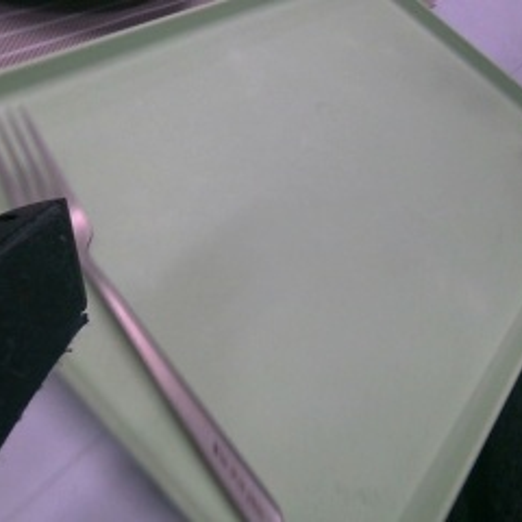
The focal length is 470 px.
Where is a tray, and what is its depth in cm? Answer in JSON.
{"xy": [344, 205], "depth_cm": 25.7}
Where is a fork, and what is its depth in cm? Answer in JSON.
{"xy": [122, 318], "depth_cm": 18.6}
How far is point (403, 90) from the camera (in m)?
0.331
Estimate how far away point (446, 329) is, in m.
0.237
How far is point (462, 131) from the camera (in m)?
0.330
